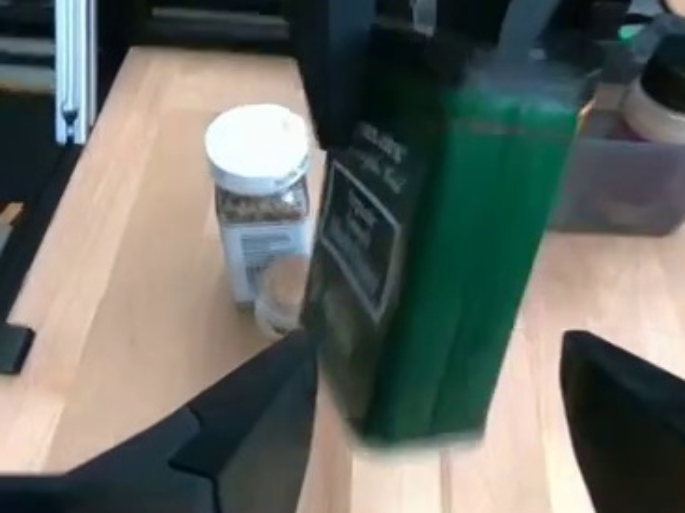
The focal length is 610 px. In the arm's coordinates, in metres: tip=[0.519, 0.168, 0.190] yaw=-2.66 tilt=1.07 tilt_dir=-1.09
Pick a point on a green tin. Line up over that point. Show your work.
Green tin: pixel (435, 247)
Where the gripper would land: (441, 355)
Offset right in the picture: about -0.002 m
Offset up in the picture: about 0.010 m
Picture right, in the arm's axes = (cos(yaw), sin(yaw)) = (cos(-2.66), sin(-2.66)) = (-0.886, -0.463)
Picture up, in the arm's axes = (-sin(yaw), cos(yaw)) = (0.463, -0.886)
Move = offset right * picture right + offset up * picture up = -0.002 * (-0.886, -0.463) + 0.010 * (0.463, -0.886) = (0.006, -0.008) m
Goal = tip + move = (0.519, 0.168) + (0.006, -0.008) = (0.525, 0.160) m
Distance to move = sqrt(0.006^2 + (-0.008)^2) = 0.010 m
Lined up to begin with (within 0.02 m)? 0.010 < 0.02, so yes
